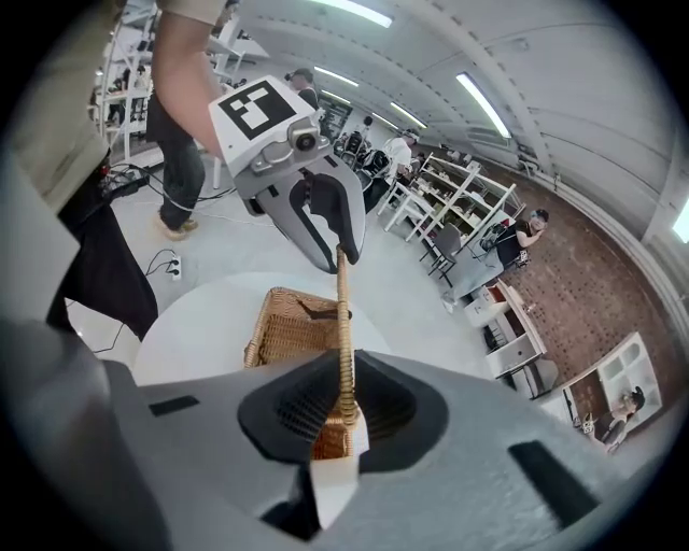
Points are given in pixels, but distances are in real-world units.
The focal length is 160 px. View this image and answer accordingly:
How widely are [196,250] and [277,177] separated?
1368 millimetres

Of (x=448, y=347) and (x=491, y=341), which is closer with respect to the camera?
(x=448, y=347)

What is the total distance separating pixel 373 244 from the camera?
2294 mm

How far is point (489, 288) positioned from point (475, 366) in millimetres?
1128

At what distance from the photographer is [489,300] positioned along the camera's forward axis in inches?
73.38

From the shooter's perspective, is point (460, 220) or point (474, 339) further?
point (460, 220)

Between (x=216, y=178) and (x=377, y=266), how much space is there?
7.262ft

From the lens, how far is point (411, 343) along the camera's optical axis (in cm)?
133.9

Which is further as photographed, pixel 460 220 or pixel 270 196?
pixel 460 220

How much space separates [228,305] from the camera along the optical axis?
0.890 ft

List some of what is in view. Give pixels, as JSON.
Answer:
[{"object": "open box", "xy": [282, 331]}]

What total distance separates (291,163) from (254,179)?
0.118 ft

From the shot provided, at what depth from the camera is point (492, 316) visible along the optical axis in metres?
2.018

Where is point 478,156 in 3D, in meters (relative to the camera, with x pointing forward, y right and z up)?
(2.926, 3.359, 2.894)

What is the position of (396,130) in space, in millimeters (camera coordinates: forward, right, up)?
(4891, 1895, 5300)

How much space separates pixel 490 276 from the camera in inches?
66.27

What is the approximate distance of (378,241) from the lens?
2.457 metres

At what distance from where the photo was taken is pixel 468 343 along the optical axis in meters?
1.741
